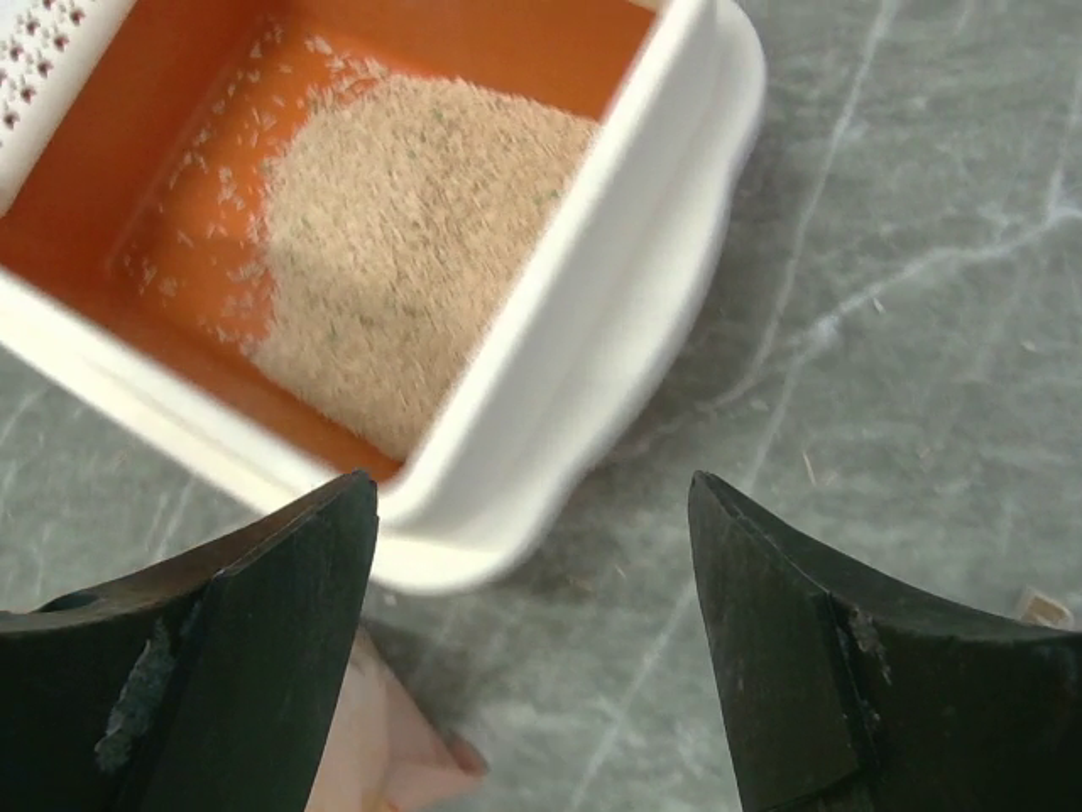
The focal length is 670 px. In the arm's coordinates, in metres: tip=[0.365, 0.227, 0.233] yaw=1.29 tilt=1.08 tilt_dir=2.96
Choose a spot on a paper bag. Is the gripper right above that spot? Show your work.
Paper bag: pixel (384, 762)
Where the gripper would land: (620, 512)
Offset right in the picture ~ -0.110 m
Offset up in the picture ~ -0.119 m
Picture right, in the arm's axes = (cos(yaw), sin(yaw)) = (cos(1.29), sin(1.29)) = (0.277, 0.961)
Picture up, in the arm's axes = (-sin(yaw), cos(yaw)) = (-0.961, 0.277)
Move = offset right * picture right + offset up * picture up = -0.110 * (0.277, 0.961) + (-0.119) * (-0.961, 0.277) = (0.084, -0.139) m
Goal = tip + move = (0.365, 0.227) + (0.084, -0.139) = (0.449, 0.088) m
Distance to move = sqrt(0.084**2 + (-0.139)**2) = 0.162 m
Lined up (within 0.02 m)? 0.162 >= 0.02, so no
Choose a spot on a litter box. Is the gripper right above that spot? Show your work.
Litter box: pixel (114, 83)
Where the gripper would land: (620, 512)
Offset right in the picture ~ -0.270 m
Offset up in the picture ~ 0.233 m
Picture right, in the arm's axes = (cos(yaw), sin(yaw)) = (cos(1.29), sin(1.29)) = (0.277, 0.961)
Picture up, in the arm's axes = (-sin(yaw), cos(yaw)) = (-0.961, 0.277)
Move = offset right * picture right + offset up * picture up = -0.270 * (0.277, 0.961) + 0.233 * (-0.961, 0.277) = (-0.299, -0.195) m
Goal = tip + move = (0.365, 0.227) + (-0.299, -0.195) = (0.066, 0.032) m
Distance to move = sqrt((-0.299)**2 + (-0.195)**2) = 0.357 m
Lined up (within 0.02 m)? 0.357 >= 0.02, so no
